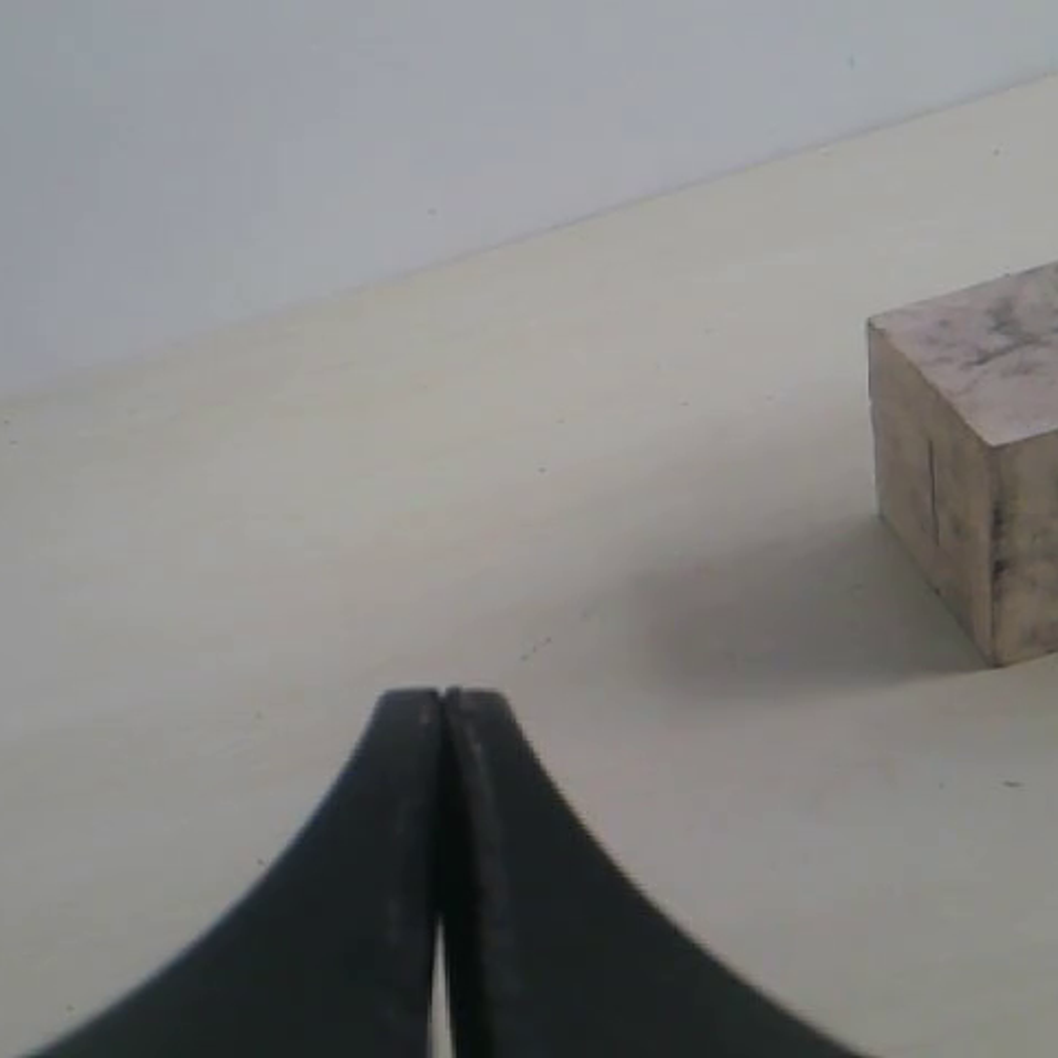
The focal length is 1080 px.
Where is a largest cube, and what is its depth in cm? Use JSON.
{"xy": [1030, 441], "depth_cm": 26.5}
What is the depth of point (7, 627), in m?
0.49
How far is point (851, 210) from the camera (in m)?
0.56
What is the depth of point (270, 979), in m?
0.07
